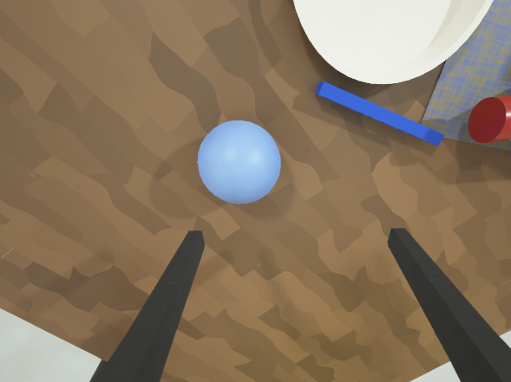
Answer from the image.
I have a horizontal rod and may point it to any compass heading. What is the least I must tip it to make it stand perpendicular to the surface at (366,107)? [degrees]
89°.
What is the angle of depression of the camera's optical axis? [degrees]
68°.
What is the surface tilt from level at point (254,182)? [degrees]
23°.
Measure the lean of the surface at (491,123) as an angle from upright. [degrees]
0°.
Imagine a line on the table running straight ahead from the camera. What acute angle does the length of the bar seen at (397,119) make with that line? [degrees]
70°.
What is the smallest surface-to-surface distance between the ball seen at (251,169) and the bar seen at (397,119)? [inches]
1.7 inches.
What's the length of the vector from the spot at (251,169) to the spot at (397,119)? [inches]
4.6 inches.
